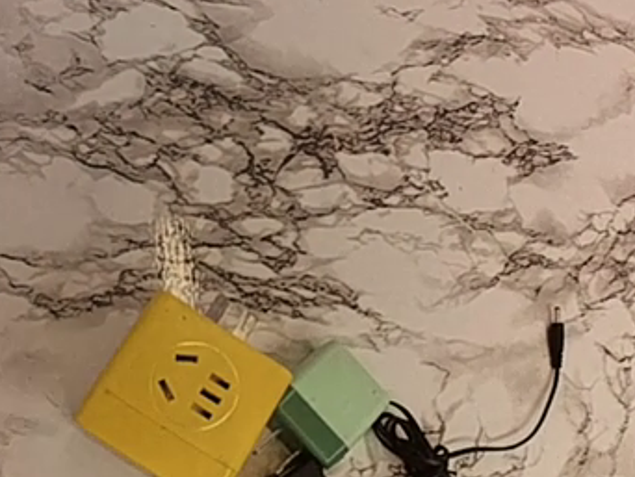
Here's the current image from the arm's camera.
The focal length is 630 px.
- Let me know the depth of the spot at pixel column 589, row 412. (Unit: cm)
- Its depth is about 34.0 centimetres.
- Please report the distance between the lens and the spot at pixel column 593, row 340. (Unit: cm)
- The camera is 35.8 centimetres from the spot at pixel column 593, row 340.
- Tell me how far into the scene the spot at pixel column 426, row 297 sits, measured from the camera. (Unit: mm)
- 328 millimetres, roughly.
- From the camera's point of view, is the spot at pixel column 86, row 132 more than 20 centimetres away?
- yes
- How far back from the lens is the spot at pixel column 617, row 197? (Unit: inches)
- It's about 16.2 inches away.
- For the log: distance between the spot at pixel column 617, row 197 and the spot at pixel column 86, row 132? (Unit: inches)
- They're about 13.8 inches apart.
